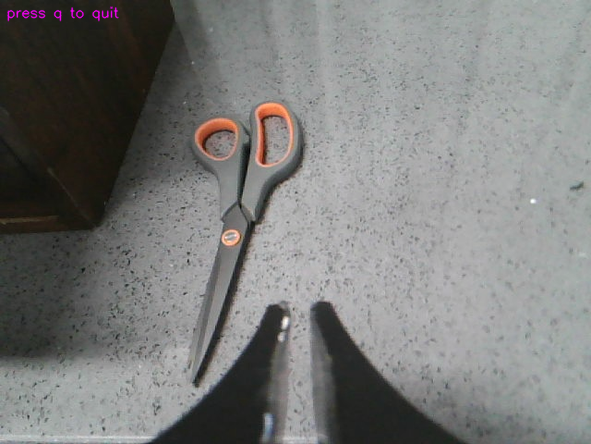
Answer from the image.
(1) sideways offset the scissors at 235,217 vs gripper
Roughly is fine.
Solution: left: 4 cm
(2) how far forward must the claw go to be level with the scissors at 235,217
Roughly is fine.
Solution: approx. 16 cm
